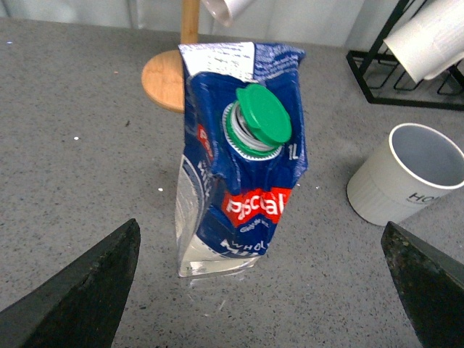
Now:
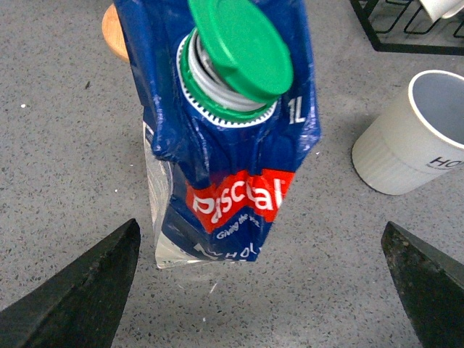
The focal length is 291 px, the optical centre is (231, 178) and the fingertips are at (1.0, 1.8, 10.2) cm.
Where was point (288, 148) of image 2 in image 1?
[288, 174]
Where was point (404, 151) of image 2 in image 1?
[387, 187]
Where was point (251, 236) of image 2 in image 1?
[262, 235]
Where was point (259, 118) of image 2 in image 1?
[270, 155]
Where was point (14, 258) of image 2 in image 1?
[63, 260]
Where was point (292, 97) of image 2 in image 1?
[291, 143]
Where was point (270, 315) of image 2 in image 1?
[272, 323]
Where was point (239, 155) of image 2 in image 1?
[257, 178]
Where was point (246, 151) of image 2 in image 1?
[262, 175]
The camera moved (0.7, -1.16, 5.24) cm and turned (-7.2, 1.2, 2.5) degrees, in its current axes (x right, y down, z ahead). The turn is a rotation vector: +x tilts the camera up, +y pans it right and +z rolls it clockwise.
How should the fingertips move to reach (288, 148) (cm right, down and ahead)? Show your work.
Match in image 1: (288, 174)
Lens distortion: small
With the camera's turn undone = (288, 174) rotated by (7.2, -1.2, -2.5) degrees = (281, 135)
Parallax in y = 135 - 148 = -13 px
Pixels from centre = 135 - 178 = -43 px
Depth = (focal length · move down - pixels from centre · move ahead) / parallax = (291 · (-1.16) - (-43) · 5.24) / (-13) = (-337.56 - (-225.32)) / (-13) = -112.24 / (-13) = 8.6 cm
Right of the camera = (x - centre x) · depth / focal length = (288 - 231) · 8.6 / 291 = 1.7 cm
Down from the camera = (y - centre y) · depth / focal length = (148 - 178) · 8.6 / 291 = -0.9 cm
From the fingertips = (right, down, depth) - fingertips = (1.7, -0.9, 8.6) - (1.0, 1.8, 10.2) = (0.7, -2.7, -1.6) cm
Would closing now pinch that exact spot? no
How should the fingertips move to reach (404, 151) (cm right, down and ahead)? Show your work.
Match in image 1: (387, 187)
Lens distortion: small
With the camera's turn undone = (387, 187) rotated by (7.2, -1.2, -2.5) degrees = (380, 144)
Parallax in x = 380 - 404 = -24 px
Pixels from centre = 380 - 231 = 149 px
Depth = (focal length · move right - pixels from centre · move ahead) / parallax = (291 · 0.7 - 149 · 5.24) / (-24) = (203.7 - 780.76) / (-24) = -577.06 / (-24) = 24.0 cm
Right of the camera = (x - centre x) · depth / focal length = (404 - 231) · 24.0 / 291 = 14.3 cm
Down from the camera = (y - centre y) · depth / focal length = (151 - 178) · 24.0 / 291 = -2.2 cm
From the fingertips = (right, down, depth) - fingertips = (14.3, -2.2, 24.0) - (1.0, 1.8, 10.2) = (13.3, -4.0, 13.8) cm
Would closing now pinch that exact spot? no
